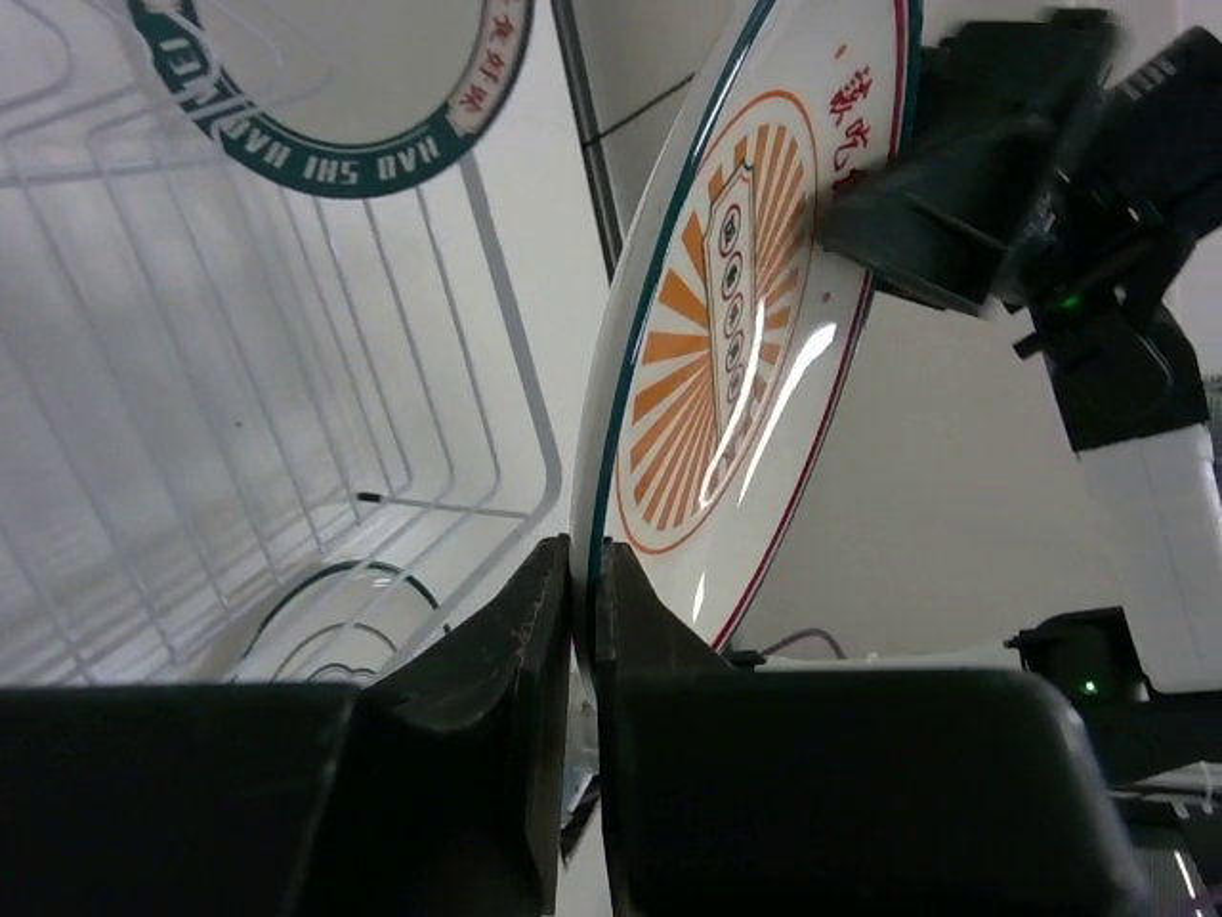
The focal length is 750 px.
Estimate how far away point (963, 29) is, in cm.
27.4
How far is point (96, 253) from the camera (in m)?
0.309
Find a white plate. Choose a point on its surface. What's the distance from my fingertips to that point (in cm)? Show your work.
Where the fingertips would meet: pixel (584, 552), depth ≈ 14.9 cm
White plate: pixel (333, 96), depth ≈ 33.1 cm
Forward = object depth - fingertip depth = 33.1 - 14.9 = 18.2 cm
Right of the fingertips ≈ -12.1 cm
Down from the fingertips ≈ -18.1 cm
Straight-line distance = √(forward² + right² + down²) = √(18.2² + (-12.1)² + (-18.1)²) = 28.4 cm
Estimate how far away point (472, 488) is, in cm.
54.2
